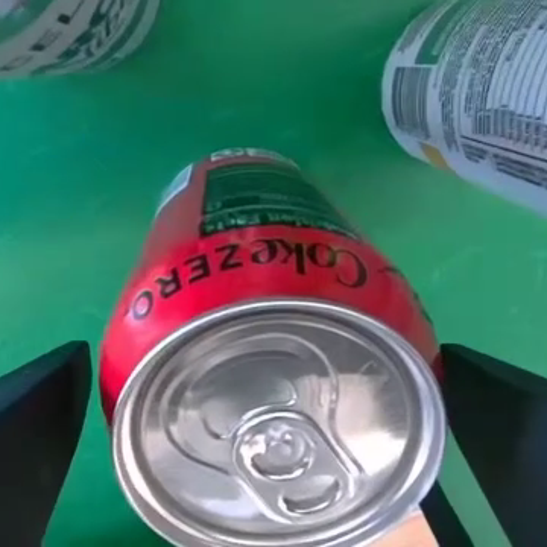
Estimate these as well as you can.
> In this image, would the red can at pixel x=271, y=339 be right or left of the tall white can at pixel x=541, y=98?
left
> Image-space vertical direction needed to move the red can at pixel x=271, y=339 onto the silver can at pixel x=278, y=433: up or down?
down
> To reach the silver can at pixel x=278, y=433, which way would the tall white can at pixel x=541, y=98 need to slide across the image, right or left?
left
> Which way in the image, up or down, should the robot move the silver can at pixel x=278, y=433 to put it at the tall white can at pixel x=541, y=98?
up
